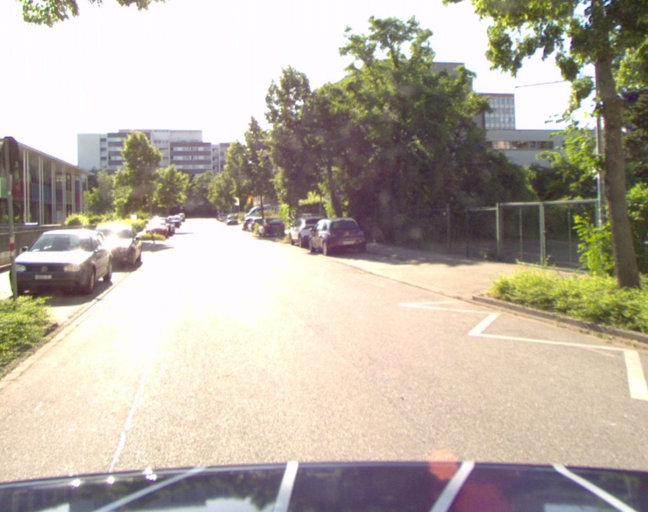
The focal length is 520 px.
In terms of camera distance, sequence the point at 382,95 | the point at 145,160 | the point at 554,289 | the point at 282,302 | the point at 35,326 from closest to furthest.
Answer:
the point at 35,326 → the point at 554,289 → the point at 282,302 → the point at 382,95 → the point at 145,160

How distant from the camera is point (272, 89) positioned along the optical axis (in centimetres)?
2918

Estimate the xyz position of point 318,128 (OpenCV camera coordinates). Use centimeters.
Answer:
(-31, -707, 2800)

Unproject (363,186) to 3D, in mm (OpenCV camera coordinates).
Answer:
(1949, -3492, 25777)

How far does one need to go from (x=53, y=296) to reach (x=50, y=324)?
3.39 meters

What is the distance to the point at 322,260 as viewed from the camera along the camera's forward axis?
20122 millimetres

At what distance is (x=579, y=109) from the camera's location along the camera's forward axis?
9.19 m

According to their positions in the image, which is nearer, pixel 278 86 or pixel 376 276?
pixel 376 276

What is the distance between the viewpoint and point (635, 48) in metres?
5.86

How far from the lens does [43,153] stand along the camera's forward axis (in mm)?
38827

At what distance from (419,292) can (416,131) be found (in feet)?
49.0

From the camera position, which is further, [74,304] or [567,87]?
[74,304]

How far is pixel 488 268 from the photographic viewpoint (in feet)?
50.5

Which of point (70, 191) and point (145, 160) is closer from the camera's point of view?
point (145, 160)

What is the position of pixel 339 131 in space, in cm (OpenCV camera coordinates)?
(82, -642, 2636)

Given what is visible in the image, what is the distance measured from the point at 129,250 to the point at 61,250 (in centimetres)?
370

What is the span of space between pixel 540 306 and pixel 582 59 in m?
3.74

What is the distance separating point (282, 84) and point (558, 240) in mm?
17130

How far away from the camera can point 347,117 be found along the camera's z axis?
93.6 feet

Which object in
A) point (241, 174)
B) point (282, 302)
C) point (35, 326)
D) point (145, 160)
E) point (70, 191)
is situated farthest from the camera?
point (70, 191)

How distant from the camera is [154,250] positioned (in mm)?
27369

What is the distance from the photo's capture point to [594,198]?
97.6ft

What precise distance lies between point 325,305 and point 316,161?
18.8 m
